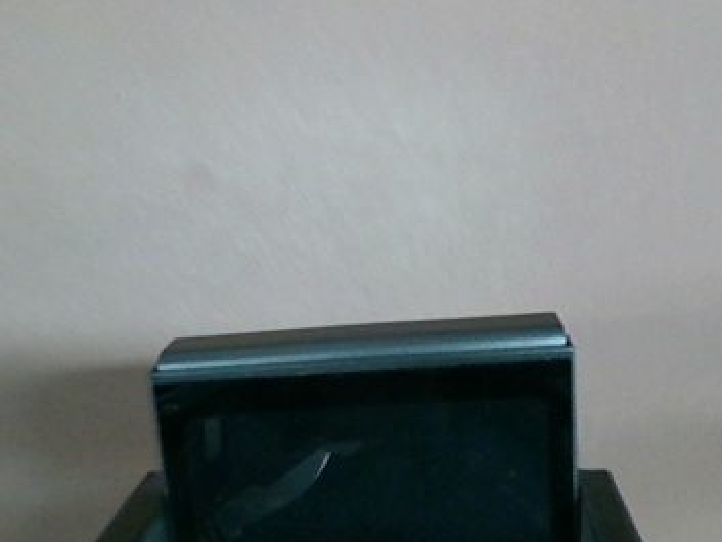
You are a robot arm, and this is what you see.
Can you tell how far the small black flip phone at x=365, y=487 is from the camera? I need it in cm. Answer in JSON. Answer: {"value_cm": 14.1}
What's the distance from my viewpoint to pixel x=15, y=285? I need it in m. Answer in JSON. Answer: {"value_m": 0.223}
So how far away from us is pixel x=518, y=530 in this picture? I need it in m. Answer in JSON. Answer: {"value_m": 0.140}
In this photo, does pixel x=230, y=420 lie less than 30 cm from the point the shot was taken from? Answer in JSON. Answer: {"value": true}
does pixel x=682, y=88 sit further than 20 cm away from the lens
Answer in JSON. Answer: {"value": true}
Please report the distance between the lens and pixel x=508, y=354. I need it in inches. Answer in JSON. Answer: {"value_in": 5.3}
